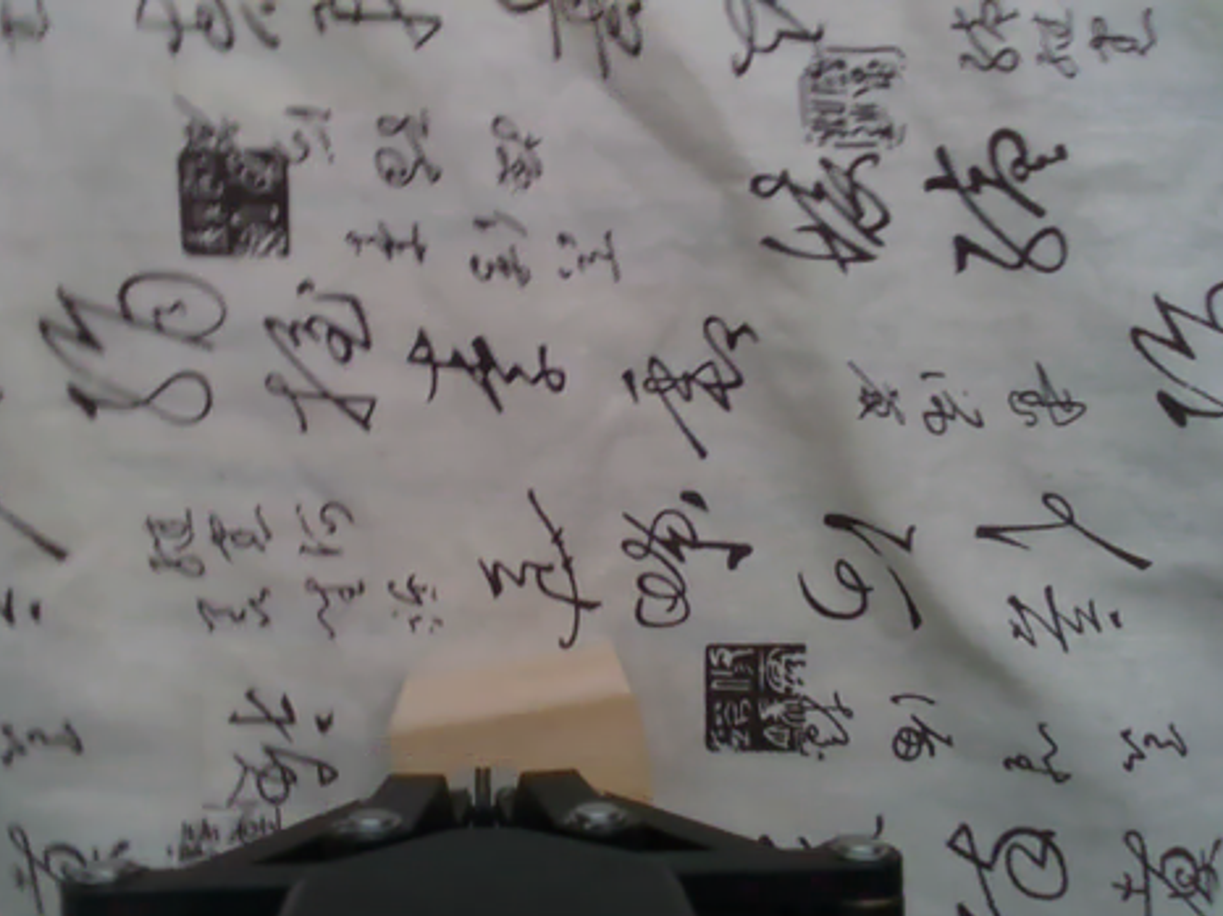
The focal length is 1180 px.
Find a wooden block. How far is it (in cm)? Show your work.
Pixel: (539, 712)
Opposite edges: (392, 721), (639, 721)
Size in pixels = 639 - 392 = 247 px
Actual size ≈ 6.0 cm
Distance from the camera = focal length · actual size / size in pixels = 1180 · 6.0 / 247 = 28.7 cm
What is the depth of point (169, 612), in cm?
33.7
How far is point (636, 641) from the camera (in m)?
0.340
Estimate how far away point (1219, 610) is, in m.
0.339
